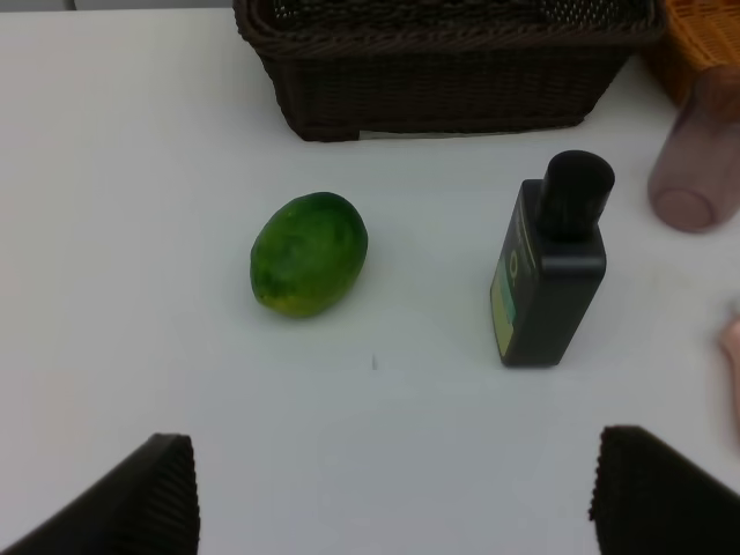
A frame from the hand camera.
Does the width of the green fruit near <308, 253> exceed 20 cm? nope
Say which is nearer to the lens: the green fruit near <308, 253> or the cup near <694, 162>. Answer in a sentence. It looks like the green fruit is nearer.
